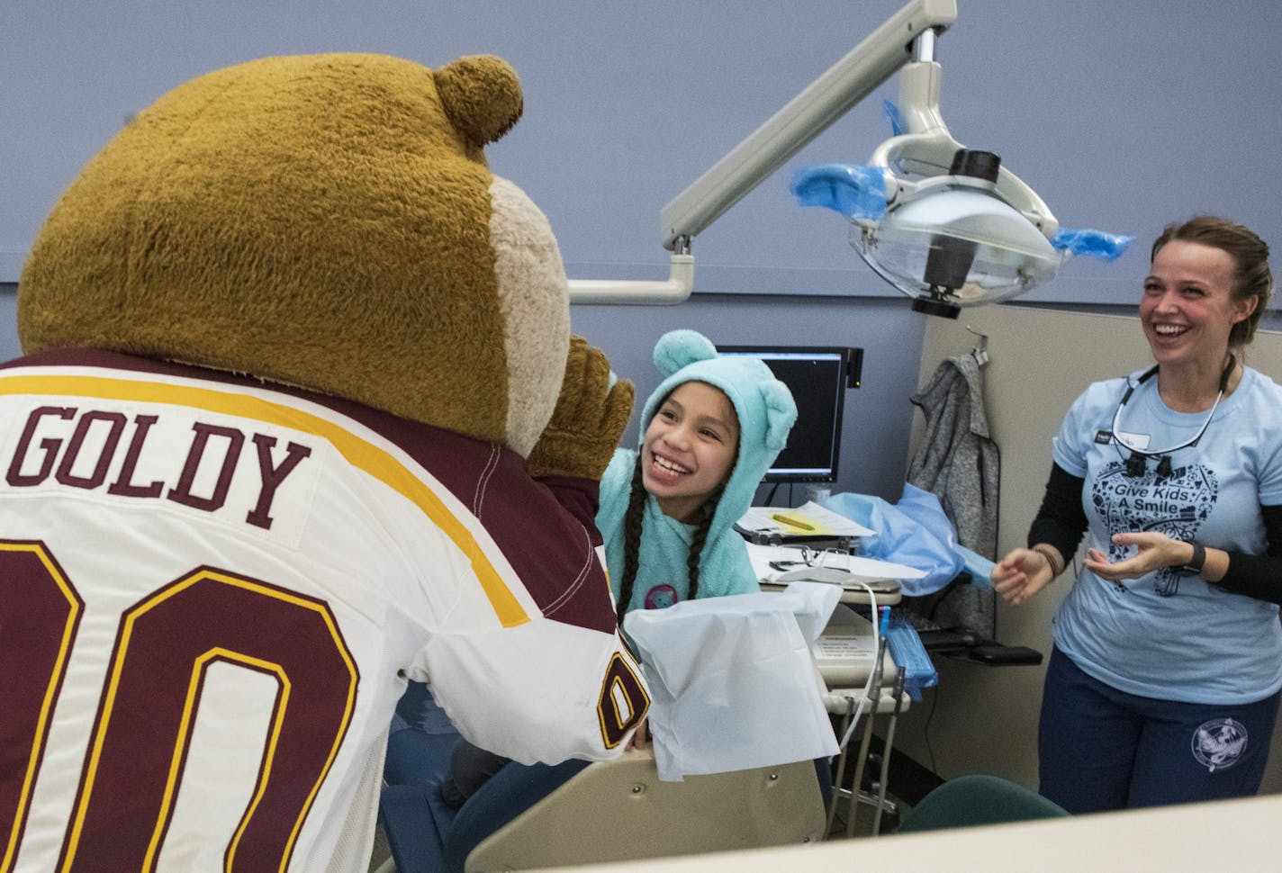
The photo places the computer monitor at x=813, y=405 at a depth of 12 feet.
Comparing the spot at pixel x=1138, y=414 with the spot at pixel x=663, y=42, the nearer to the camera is the spot at pixel x=1138, y=414.
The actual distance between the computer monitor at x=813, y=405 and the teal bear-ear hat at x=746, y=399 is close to 4 feet.
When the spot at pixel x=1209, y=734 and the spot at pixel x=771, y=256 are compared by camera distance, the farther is the spot at pixel x=771, y=256.
